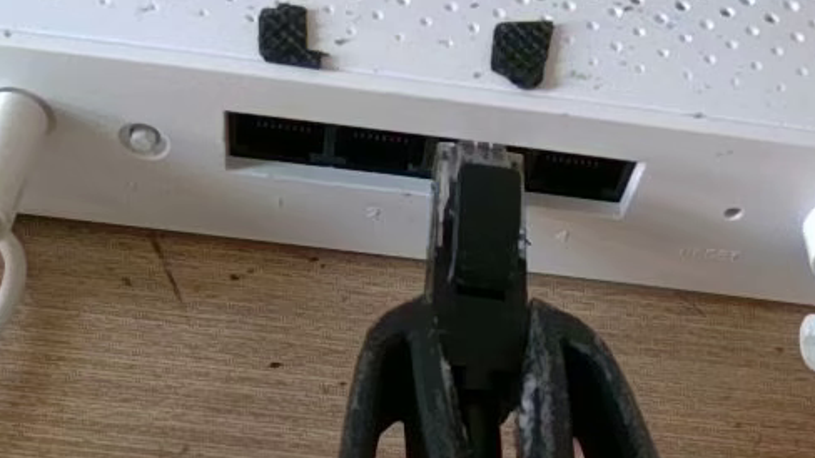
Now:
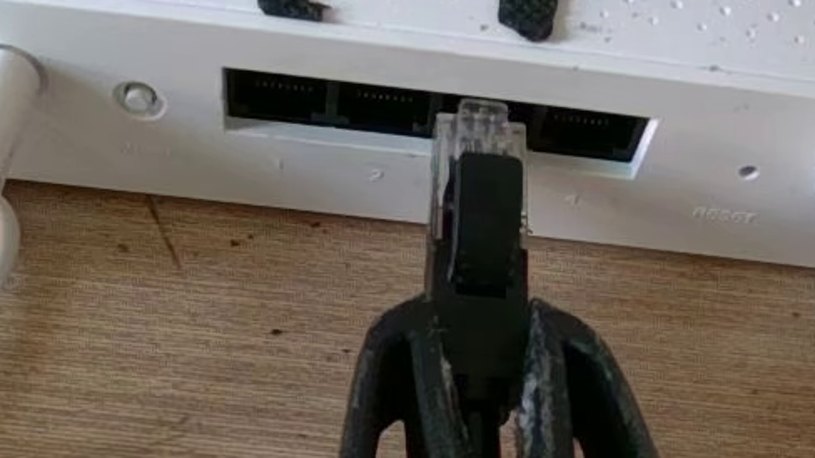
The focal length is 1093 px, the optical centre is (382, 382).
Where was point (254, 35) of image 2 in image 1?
[256, 82]
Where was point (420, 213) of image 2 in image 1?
[416, 245]
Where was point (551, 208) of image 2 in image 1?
[543, 244]
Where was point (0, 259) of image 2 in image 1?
[8, 293]
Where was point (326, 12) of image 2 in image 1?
[324, 59]
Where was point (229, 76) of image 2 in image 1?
[231, 118]
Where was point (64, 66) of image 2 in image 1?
[71, 108]
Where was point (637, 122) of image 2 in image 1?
[625, 166]
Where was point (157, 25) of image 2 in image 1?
[162, 72]
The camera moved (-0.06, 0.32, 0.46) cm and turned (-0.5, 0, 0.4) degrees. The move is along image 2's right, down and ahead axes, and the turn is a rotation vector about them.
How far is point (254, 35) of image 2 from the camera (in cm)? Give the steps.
Match in image 1: (256, 82)
Lens distortion: small
Without the rotation = (256, 82) rotated by (0.5, 0, -0.4) degrees = (254, 73)
Parallax in y = 73 - 35 = 38 px
Pixels from centre = 73 - 382 = -309 px
Depth = (focal length · move down - pixels from centre · move ahead) / parallax = (1093 · 0.32 - (-309) · 0.46) / 38 = (349.76 - (-142.14)) / 38 = 491.9 / 38 = 12.9 cm
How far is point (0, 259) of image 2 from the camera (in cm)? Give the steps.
Match in image 1: (8, 293)
Lens distortion: small
Without the rotation = (8, 293) rotated by (0.5, 0, -0.4) degrees = (7, 286)
Parallax in y = 286 - 259 = 27 px
Pixels from centre = 286 - 382 = -96 px
Depth = (focal length · move down - pixels from centre · move ahead) / parallax = (1093 · 0.32 - (-96) · 0.46) / 27 = (349.76 - (-44.16)) / 27 = 393.92 / 27 = 14.6 cm
